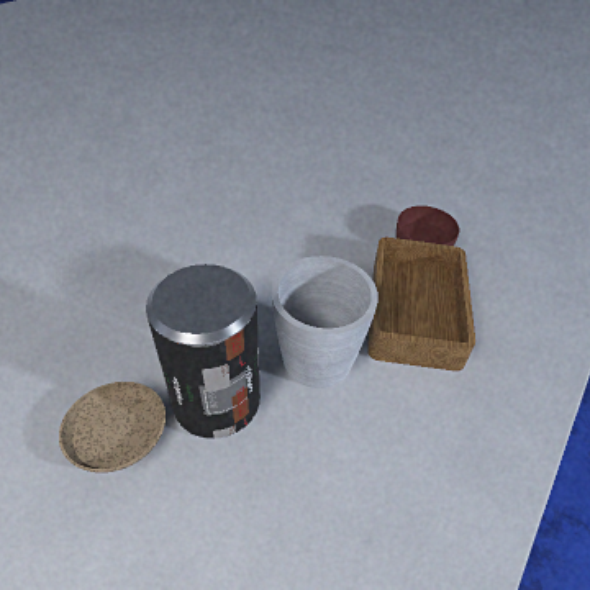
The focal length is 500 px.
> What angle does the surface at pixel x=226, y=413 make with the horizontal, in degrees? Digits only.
90
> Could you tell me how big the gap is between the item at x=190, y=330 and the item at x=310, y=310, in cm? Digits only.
1.8
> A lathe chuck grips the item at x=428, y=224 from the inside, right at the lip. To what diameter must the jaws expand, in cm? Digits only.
6.4
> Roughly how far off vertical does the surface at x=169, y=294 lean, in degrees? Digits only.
90
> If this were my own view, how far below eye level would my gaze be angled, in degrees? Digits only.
47
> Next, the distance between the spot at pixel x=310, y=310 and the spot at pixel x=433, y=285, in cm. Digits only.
13.9
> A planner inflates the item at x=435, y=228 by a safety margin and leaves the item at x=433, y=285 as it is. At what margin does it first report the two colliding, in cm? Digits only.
0.6
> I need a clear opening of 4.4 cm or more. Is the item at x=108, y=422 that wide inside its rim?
yes
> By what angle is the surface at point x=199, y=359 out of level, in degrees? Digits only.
90
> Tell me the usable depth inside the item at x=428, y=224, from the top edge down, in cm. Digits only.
2.1
